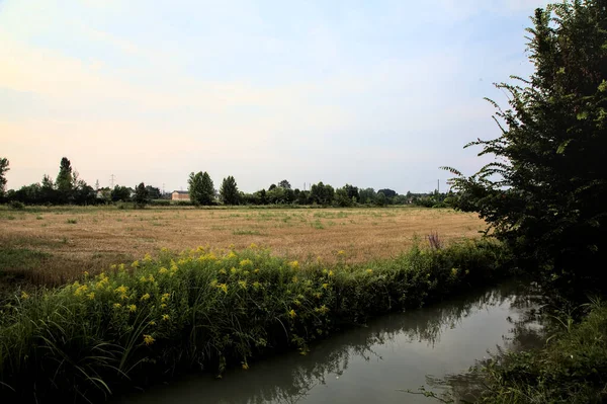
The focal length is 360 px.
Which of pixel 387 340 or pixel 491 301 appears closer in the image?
pixel 387 340

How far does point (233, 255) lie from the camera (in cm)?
665

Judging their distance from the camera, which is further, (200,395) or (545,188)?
(545,188)

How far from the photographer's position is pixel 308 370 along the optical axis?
5.26 m

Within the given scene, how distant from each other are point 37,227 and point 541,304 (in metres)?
21.8

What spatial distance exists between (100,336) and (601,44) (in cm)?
912

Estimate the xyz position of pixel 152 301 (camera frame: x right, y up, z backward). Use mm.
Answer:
(-2079, -1363, -4941)

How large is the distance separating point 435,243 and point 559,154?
4.09 m

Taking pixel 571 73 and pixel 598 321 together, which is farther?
pixel 571 73

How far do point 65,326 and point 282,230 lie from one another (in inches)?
671

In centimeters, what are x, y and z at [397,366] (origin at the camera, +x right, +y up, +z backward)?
(140, -245, -537)

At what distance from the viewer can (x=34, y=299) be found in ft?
15.1

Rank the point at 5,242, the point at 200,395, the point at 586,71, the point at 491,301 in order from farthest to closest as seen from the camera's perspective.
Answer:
the point at 5,242 > the point at 491,301 > the point at 586,71 > the point at 200,395

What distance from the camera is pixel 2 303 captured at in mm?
5098

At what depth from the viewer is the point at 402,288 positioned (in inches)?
312

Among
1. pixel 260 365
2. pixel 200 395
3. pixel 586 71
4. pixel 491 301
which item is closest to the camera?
pixel 200 395

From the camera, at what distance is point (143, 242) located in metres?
14.4

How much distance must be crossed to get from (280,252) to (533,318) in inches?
288

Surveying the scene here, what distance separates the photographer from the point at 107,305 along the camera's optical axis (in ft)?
15.6

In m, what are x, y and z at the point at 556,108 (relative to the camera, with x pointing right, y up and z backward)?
(4.46, 1.64, -6.33)

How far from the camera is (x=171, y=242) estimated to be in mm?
14836

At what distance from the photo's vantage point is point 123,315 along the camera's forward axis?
457 cm

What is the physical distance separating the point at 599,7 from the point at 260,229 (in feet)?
58.0
